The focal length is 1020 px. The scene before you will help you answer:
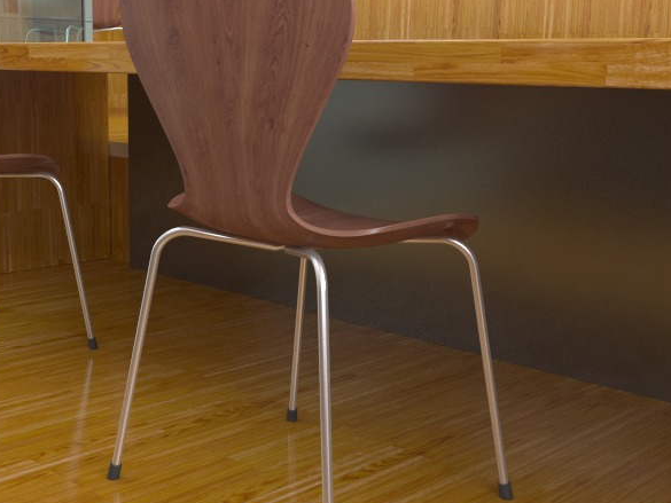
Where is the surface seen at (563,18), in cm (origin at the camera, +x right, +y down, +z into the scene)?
(46, -48, 215)

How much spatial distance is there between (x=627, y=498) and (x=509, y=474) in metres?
0.16

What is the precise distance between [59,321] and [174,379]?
0.51 metres

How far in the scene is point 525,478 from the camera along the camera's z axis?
4.85ft

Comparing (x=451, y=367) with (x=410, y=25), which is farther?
(x=410, y=25)

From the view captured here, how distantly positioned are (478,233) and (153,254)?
0.91 m

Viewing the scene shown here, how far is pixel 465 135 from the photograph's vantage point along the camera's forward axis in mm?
2066

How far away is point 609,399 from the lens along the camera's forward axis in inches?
72.9

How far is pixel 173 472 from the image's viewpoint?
4.71 ft

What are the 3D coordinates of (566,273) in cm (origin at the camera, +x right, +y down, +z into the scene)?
(43, 4, 195)

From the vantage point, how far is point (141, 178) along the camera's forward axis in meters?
2.78

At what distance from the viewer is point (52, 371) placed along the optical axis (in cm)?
188

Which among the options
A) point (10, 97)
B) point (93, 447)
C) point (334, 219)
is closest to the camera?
point (334, 219)

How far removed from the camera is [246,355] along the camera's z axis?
2.03m

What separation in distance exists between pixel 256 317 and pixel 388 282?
12.7 inches

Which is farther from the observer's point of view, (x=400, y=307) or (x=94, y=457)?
(x=400, y=307)

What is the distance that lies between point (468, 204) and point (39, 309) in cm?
102

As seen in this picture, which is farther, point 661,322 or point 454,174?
point 454,174

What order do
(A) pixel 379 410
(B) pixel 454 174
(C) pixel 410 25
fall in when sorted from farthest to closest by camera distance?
(C) pixel 410 25 > (B) pixel 454 174 > (A) pixel 379 410

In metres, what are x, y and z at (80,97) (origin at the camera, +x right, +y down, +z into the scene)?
(-0.72, -0.43, 2.83)

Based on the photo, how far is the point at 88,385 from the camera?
1804 mm

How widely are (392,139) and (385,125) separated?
35 mm

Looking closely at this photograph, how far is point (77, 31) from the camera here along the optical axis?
292cm
